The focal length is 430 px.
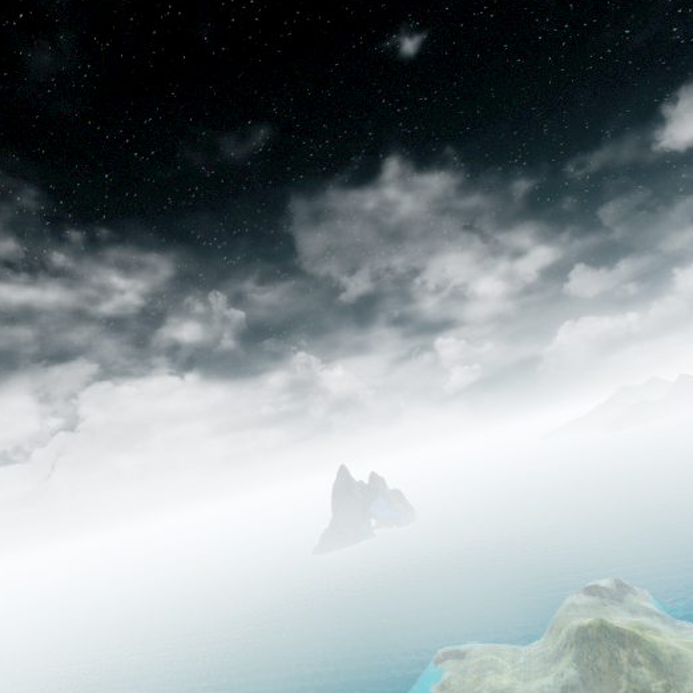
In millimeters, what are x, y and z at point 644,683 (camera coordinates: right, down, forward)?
(31918, 35885, 44985)

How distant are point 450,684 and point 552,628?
1772 cm

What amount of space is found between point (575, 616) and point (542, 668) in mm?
9389

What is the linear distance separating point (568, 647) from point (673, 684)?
38.2 ft

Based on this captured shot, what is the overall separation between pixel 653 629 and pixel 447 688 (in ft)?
92.4

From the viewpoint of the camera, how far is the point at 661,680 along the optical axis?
44469 mm

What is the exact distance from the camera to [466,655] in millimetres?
63506

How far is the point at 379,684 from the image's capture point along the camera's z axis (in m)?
78.6

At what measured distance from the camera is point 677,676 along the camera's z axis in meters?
43.9

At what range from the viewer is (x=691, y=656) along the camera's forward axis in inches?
1757

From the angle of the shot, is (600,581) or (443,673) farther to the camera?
(600,581)

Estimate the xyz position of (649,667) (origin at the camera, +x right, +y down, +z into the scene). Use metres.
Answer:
(33.09, 34.82, 45.79)

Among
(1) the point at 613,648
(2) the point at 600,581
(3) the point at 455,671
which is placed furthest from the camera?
(2) the point at 600,581

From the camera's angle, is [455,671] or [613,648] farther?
[455,671]

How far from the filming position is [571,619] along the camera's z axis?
59801mm

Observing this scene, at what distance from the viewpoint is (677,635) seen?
5397 cm

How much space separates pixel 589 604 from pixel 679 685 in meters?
19.3

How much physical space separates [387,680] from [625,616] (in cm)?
4416

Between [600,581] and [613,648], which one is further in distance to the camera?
[600,581]

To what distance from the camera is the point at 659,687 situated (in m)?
44.1

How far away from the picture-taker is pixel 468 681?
56278 mm

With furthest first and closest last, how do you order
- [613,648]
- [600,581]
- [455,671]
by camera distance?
[600,581], [455,671], [613,648]

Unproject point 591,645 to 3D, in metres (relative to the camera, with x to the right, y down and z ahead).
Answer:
(28.88, 35.12, 49.62)
